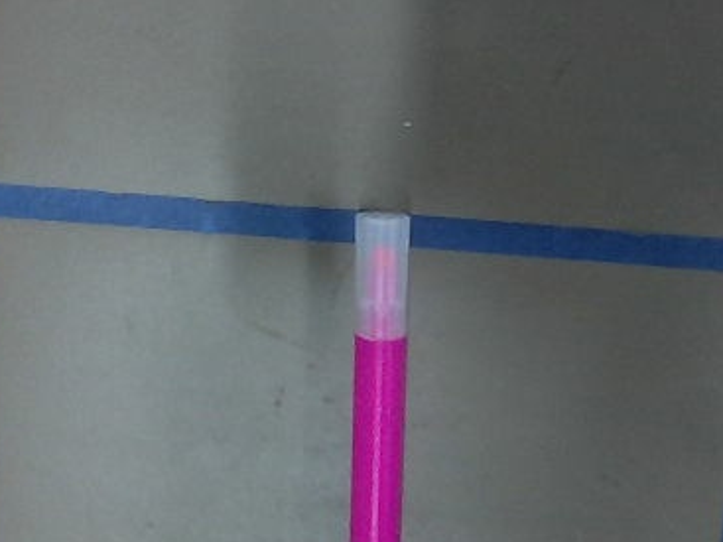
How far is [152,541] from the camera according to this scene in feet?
0.870

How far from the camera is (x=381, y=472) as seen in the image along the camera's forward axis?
256 millimetres

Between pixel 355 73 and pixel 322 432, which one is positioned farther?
pixel 322 432

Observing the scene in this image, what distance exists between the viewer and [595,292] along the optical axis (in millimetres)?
248

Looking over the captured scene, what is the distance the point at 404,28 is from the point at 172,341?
105 mm

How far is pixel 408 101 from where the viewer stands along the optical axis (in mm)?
238

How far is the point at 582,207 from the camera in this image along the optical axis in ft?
0.798

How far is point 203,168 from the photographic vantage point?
9.56 inches

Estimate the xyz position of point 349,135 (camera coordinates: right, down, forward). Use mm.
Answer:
(-3, -36, 240)

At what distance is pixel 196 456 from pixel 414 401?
0.064 m

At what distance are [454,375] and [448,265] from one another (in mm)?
31

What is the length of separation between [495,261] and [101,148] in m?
0.109

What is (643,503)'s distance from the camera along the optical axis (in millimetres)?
260

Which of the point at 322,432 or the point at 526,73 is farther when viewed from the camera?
the point at 322,432

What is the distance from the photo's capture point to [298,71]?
0.778 feet

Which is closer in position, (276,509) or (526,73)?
(526,73)

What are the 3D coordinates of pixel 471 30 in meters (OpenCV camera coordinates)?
(0.028, -0.062, 0.234)

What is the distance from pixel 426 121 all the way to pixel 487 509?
0.366 ft

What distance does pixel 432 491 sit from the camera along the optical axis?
10.27 inches

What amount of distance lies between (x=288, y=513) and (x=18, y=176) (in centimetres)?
11.9

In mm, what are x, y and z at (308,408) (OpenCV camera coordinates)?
(-15, 39, 256)
